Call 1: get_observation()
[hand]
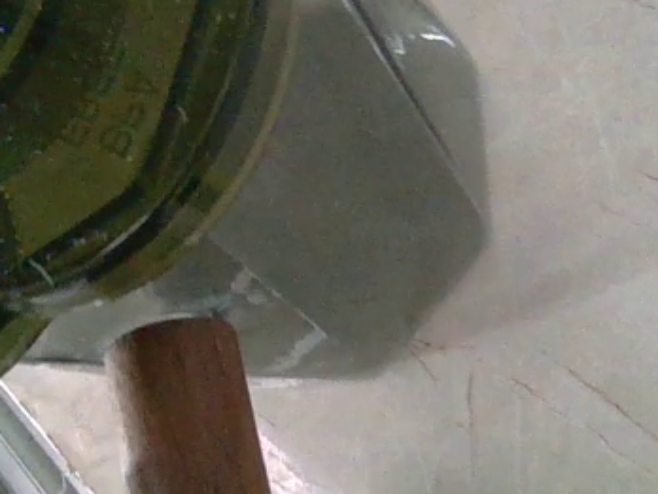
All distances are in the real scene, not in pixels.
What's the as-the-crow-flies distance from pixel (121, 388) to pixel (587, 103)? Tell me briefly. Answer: Just about 0.108 metres.
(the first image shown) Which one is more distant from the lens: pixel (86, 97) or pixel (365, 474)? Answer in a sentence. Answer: I think pixel (365, 474).
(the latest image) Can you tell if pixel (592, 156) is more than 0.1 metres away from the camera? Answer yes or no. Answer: yes
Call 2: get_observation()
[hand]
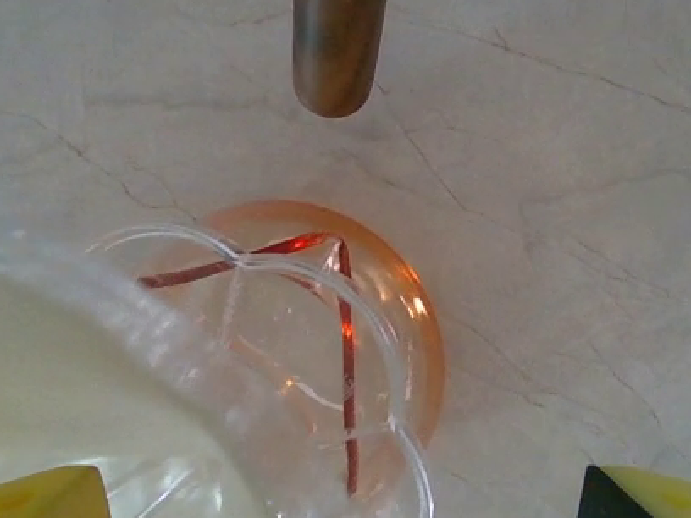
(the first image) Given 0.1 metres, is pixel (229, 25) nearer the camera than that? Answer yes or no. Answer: yes
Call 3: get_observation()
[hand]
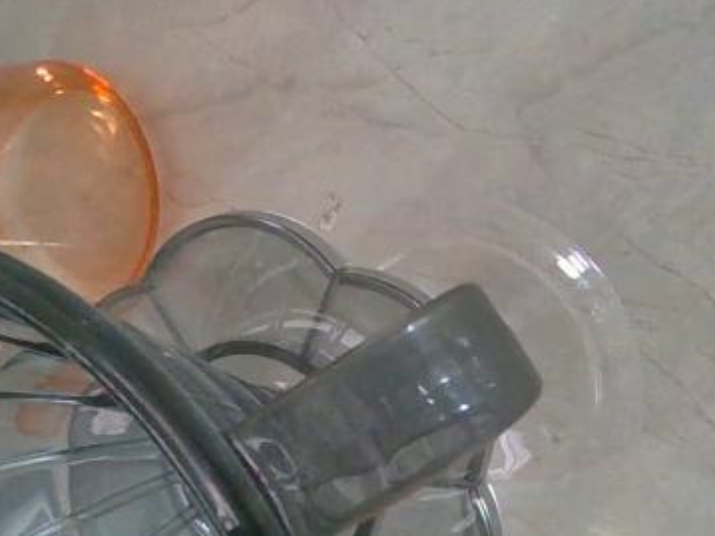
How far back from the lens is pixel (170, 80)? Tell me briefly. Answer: Roughly 0.292 metres from the viewpoint.
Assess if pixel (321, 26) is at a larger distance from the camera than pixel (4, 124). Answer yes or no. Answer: no
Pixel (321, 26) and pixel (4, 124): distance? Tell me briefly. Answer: About 0.154 metres.
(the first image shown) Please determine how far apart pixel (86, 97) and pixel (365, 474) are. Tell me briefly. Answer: Around 0.109 metres, point to point.
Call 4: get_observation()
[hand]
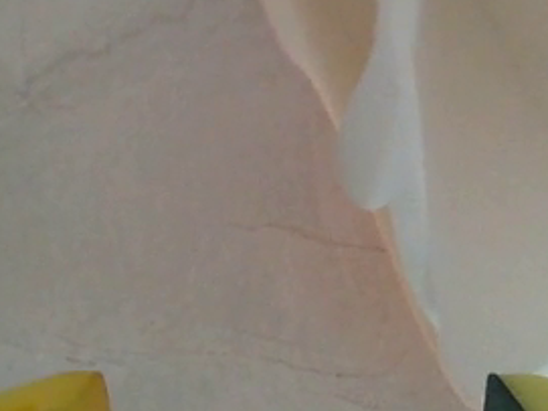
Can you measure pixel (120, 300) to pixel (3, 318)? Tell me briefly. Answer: Roughly 0.034 metres.
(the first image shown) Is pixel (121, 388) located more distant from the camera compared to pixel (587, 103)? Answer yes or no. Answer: no
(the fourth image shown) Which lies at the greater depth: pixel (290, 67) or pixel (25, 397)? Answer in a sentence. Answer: My answer is pixel (290, 67).
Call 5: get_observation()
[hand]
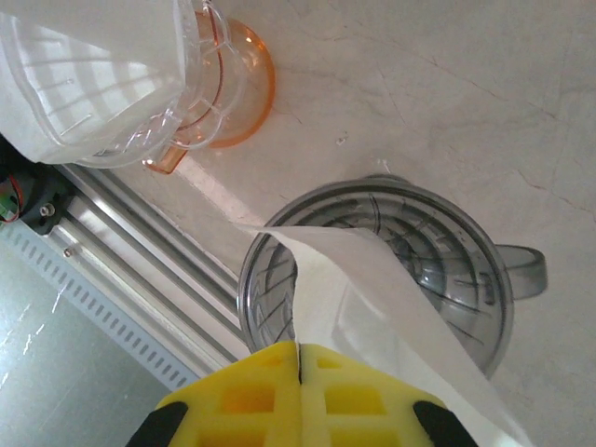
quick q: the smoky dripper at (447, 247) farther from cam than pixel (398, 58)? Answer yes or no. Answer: no
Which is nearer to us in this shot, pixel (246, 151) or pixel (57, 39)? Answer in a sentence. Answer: Pixel (57, 39) is in front.
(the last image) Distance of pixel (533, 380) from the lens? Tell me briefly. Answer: 0.326 metres.
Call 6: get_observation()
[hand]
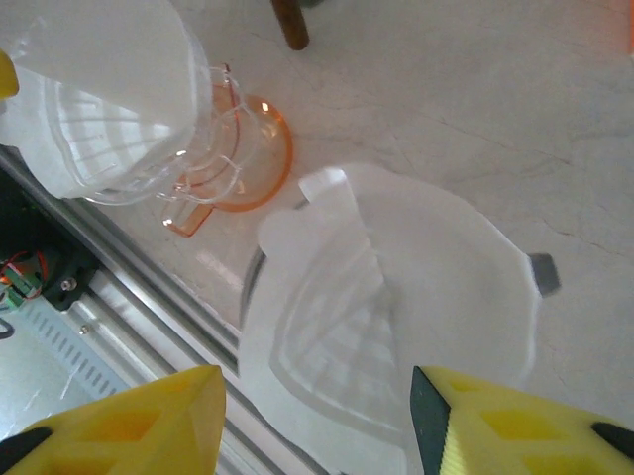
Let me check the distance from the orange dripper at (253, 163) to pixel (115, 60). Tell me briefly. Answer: About 0.174 metres.
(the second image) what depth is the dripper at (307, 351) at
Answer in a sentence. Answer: The camera is 0.221 metres from the dripper at (307, 351).
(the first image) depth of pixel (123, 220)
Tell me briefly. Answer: 0.063 metres or so.
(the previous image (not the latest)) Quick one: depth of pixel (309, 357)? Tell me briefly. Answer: Close to 0.081 metres.
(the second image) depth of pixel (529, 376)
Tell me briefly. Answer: About 0.212 metres from the camera.
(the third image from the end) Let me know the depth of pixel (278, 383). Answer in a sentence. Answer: The camera is 0.199 metres from pixel (278, 383).
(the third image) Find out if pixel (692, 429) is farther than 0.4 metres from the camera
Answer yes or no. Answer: no
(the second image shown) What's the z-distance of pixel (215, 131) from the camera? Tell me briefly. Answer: About 0.223 metres.
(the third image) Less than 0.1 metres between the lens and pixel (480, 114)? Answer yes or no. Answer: no
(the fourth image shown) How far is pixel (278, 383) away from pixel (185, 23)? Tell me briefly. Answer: Around 0.093 metres.
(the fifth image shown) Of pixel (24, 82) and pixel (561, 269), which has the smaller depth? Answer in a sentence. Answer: Pretty sure it's pixel (24, 82).
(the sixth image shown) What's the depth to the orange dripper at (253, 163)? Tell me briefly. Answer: Estimated at 0.355 metres.
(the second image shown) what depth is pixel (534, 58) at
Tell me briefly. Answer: Roughly 0.203 metres.
